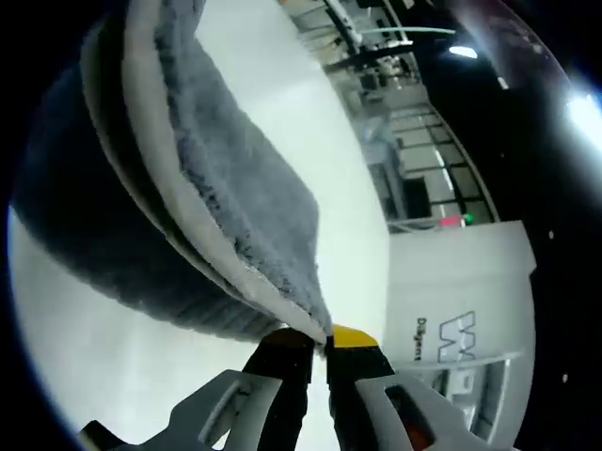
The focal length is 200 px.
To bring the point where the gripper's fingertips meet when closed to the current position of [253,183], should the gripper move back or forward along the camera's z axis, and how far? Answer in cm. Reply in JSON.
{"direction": "forward", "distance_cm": 2.8}

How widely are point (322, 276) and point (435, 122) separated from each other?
19.153 ft

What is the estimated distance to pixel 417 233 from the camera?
7.743 ft

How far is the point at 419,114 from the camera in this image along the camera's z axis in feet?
14.34

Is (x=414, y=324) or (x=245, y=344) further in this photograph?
(x=414, y=324)

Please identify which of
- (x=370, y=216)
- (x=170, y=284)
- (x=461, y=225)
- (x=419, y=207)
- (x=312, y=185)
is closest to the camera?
(x=170, y=284)

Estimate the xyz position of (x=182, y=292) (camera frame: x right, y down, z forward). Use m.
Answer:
(-0.084, 0.038, 0.105)

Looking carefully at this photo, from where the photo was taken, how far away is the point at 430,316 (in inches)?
75.51

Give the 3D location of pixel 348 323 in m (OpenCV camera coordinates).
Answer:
(0.071, 0.179, 0.368)

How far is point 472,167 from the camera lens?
2973 mm

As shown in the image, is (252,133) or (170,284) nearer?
(170,284)

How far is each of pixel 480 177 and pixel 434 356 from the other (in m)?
3.33

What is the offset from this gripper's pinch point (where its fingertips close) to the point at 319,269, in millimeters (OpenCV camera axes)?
(-2, -5, 157)

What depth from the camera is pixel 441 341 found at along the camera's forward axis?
1.69 meters

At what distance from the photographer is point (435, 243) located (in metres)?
2.18

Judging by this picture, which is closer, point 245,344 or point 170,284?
point 170,284

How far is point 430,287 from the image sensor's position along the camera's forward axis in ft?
6.71

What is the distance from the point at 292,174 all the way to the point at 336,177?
17.6 centimetres

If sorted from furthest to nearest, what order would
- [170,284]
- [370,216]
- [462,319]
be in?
[462,319] > [370,216] > [170,284]

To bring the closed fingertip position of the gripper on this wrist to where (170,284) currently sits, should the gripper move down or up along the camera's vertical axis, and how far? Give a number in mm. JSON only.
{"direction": "up", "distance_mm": 24}

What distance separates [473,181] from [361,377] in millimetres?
4324

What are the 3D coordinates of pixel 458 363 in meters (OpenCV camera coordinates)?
(1.205, 1.067, 1.056)

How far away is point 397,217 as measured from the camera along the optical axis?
8.133 feet

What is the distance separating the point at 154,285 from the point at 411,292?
2.52 m

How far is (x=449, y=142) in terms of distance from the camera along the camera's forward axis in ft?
11.67

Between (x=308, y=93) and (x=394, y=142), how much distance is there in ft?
7.13

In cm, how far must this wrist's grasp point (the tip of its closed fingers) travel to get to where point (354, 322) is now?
30.9
